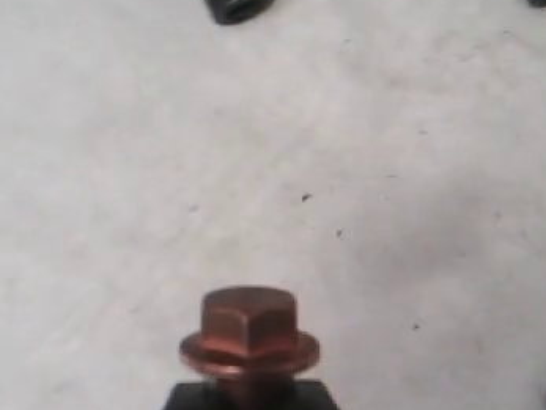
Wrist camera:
The photo places the copper bolt at pixel (x=247, y=335) at a depth of 10 centimetres.
The spot at (x=494, y=369) appears at a camera distance of 21 centimetres.
The distance of the copper bolt at pixel (x=247, y=335) from the spot at (x=211, y=263) is about 10 centimetres.
